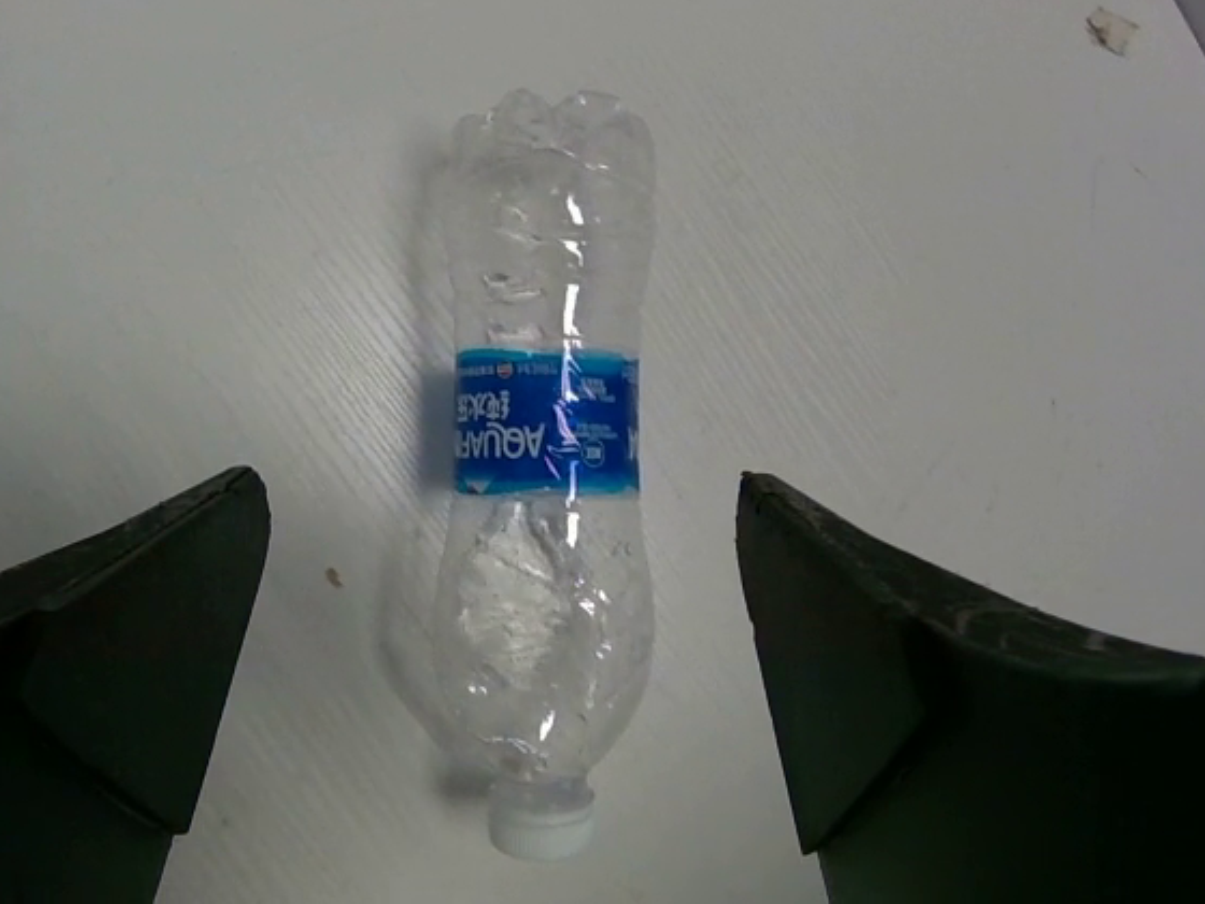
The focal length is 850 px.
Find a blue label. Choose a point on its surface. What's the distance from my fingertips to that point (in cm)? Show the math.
Where the fingertips would meet: at (497, 490), depth ≈ 14.9 cm
Blue label: at (547, 420), depth ≈ 23.3 cm
Ahead = object depth - fingertip depth = 23.3 - 14.9 = 8.4 cm
Right of the fingertips ≈ 1.1 cm
Down from the fingertips ≈ -1.0 cm
Straight-line distance = √(ahead² + right² + down²) = √(8.4² + 1.1² + (-1.0)²) = 8.5 cm
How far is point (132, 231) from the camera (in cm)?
26.3
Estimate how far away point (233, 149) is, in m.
0.274
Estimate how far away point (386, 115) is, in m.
0.291
